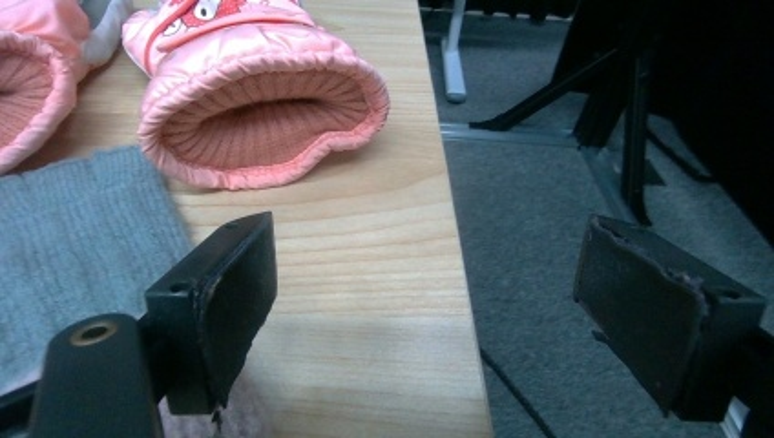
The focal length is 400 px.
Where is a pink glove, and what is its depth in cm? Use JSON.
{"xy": [267, 97], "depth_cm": 15.1}
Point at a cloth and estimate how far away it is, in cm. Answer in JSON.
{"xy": [92, 236], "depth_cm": 13.7}
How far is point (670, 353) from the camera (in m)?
0.067
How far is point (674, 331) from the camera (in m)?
0.066
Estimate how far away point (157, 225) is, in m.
0.146
